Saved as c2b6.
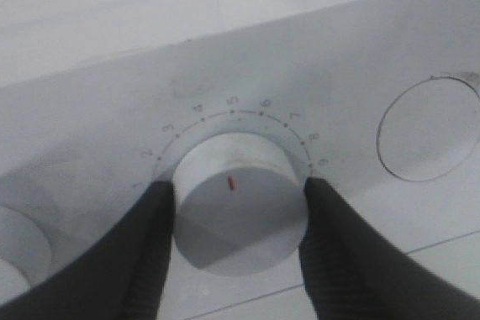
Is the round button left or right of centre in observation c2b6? right
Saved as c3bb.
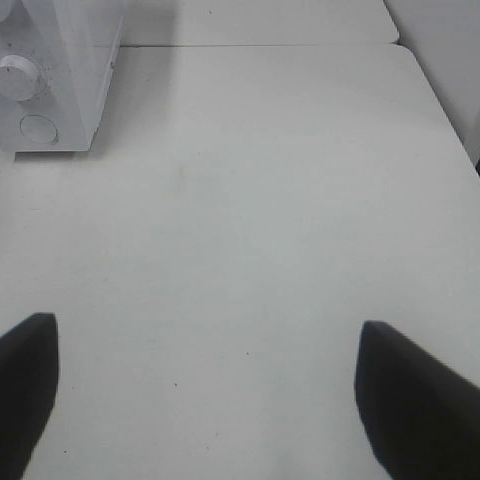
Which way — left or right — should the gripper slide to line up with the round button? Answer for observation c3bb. left
